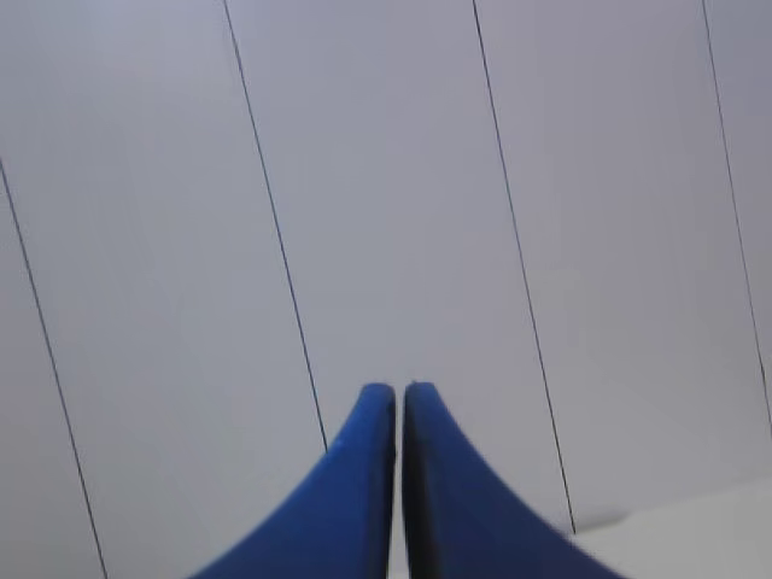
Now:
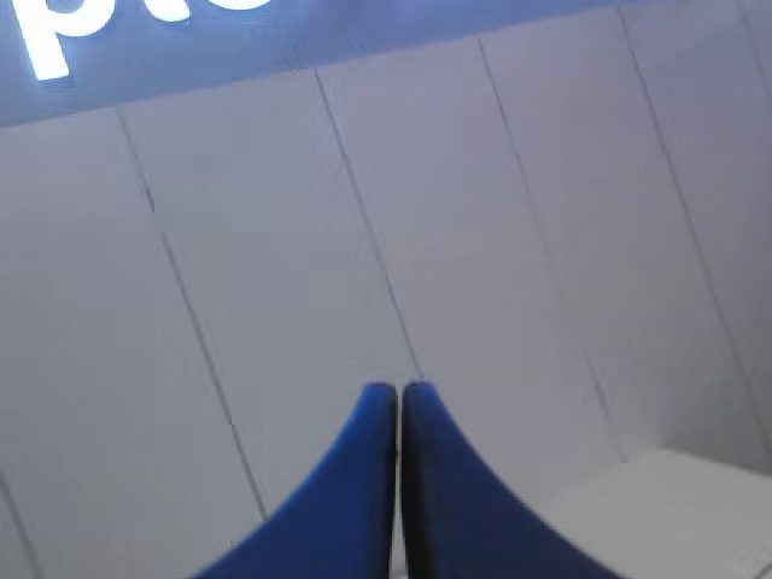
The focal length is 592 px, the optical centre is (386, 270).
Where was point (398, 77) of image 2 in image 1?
out of view
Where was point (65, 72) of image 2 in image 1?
out of view
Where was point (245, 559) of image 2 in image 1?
on the gripper
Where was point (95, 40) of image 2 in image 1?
out of view
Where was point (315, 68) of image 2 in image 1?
out of view
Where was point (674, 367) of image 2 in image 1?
out of view
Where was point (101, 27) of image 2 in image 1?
out of view
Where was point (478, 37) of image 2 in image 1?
out of view
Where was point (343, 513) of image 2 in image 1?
on the gripper
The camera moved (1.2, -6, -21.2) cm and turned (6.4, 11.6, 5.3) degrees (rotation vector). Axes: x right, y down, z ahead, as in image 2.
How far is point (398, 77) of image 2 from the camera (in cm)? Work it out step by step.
Same point in image 1: out of view, so can't triangulate
Estimated depth ~ 72.3 cm
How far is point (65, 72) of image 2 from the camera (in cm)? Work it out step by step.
Same point in image 1: out of view, so can't triangulate
Estimated depth ~ 60.6 cm
